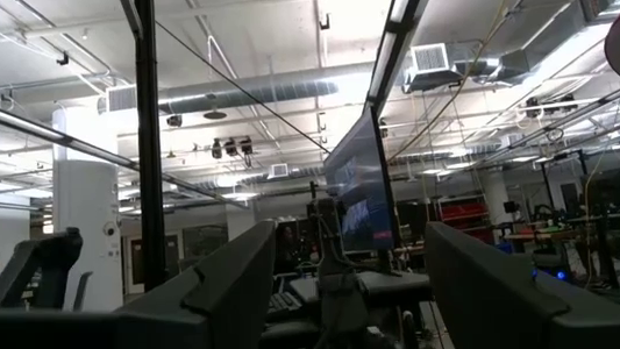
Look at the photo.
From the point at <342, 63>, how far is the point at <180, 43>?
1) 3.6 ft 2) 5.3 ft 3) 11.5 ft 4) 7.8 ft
2
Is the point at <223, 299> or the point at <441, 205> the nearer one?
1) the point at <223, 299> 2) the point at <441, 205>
1
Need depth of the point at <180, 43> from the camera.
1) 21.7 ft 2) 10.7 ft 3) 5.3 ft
2
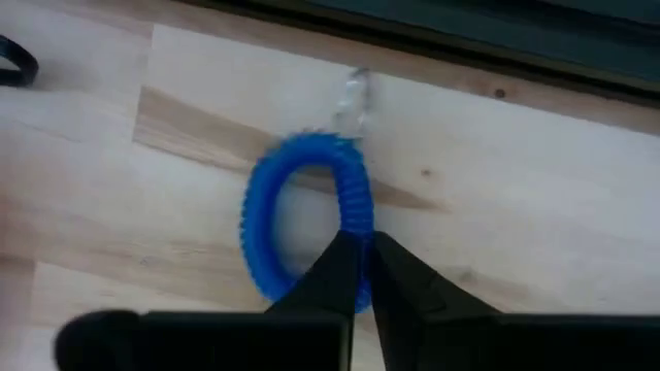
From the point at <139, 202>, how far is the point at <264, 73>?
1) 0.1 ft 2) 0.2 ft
2
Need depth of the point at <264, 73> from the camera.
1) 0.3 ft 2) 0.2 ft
1
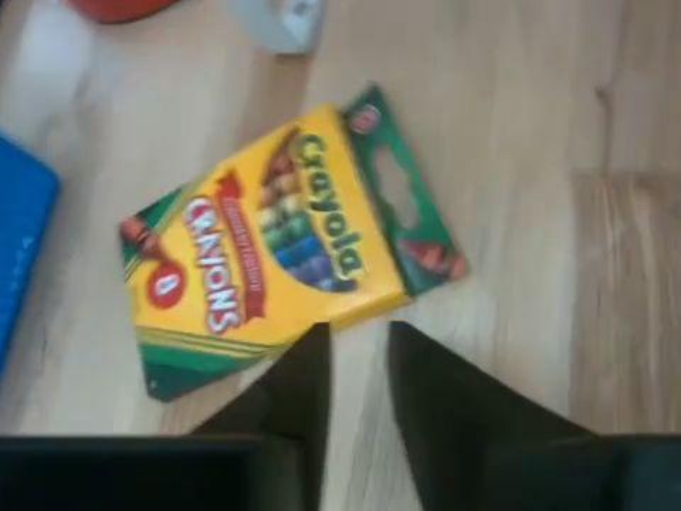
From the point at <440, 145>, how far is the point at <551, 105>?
0.1 ft
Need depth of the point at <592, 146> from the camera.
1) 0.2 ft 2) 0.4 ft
2
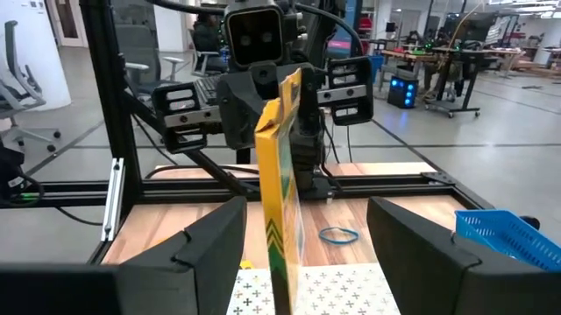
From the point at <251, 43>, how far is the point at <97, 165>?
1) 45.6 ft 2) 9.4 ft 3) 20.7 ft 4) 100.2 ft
2
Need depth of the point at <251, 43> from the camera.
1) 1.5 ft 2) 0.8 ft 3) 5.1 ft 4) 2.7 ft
2
